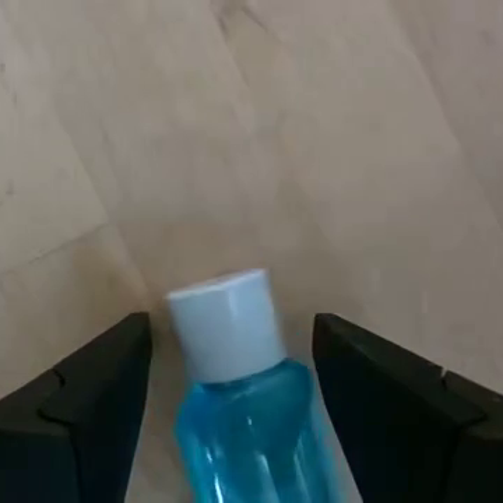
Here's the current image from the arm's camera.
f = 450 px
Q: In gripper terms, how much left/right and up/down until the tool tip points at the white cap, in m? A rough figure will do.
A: 0.00 to the left and 0.01 up
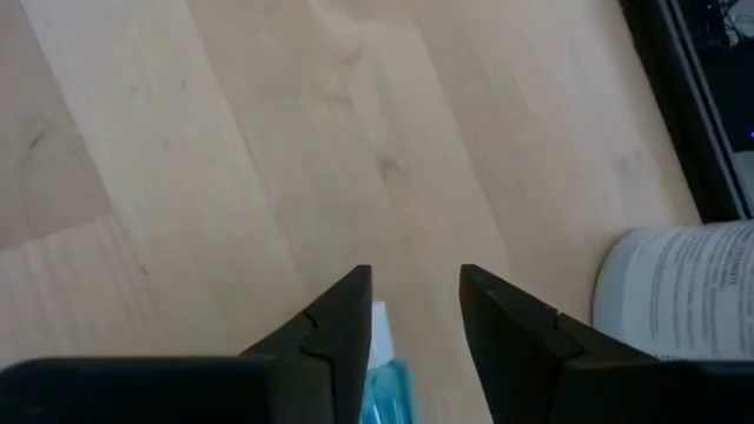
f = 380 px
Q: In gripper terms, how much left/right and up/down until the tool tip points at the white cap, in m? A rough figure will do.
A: 0.01 to the left and 0.04 down
